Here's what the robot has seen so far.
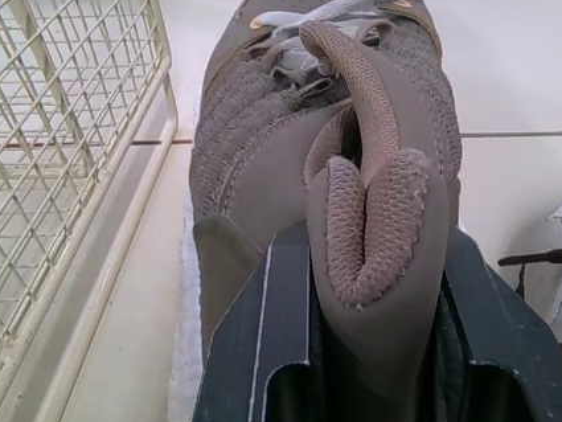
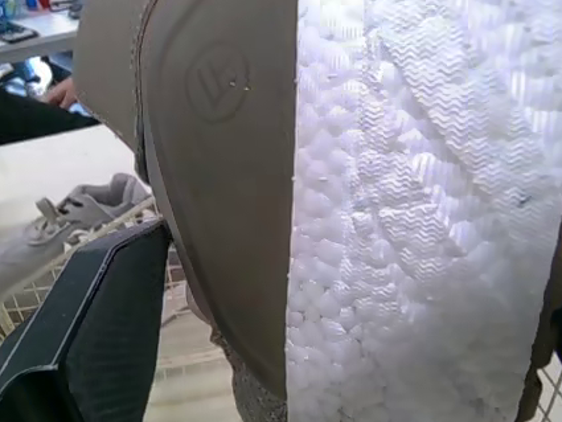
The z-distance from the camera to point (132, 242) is 8.8 cm.
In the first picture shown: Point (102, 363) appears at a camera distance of 16.6 cm.
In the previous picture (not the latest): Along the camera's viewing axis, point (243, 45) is 14.8 cm out.
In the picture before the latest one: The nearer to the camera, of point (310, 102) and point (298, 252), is point (298, 252).
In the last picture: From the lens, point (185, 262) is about 9.7 cm away.
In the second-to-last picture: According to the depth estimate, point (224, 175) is 11.4 cm from the camera.
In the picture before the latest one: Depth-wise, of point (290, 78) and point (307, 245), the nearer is point (307, 245).
